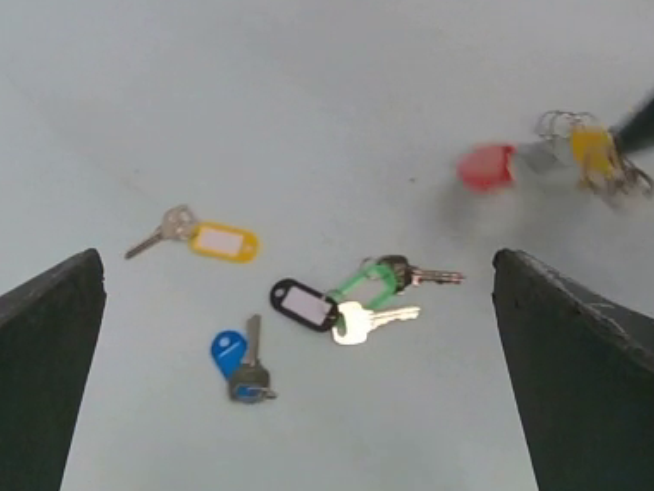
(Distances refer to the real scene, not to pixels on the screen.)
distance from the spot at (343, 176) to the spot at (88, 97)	22.2 cm
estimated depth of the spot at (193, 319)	42.2 cm
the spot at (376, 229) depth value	43.6 cm
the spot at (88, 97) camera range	52.0 cm
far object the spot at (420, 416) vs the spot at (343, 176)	the spot at (343, 176)
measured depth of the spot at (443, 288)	41.2 cm
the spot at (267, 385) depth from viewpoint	39.6 cm
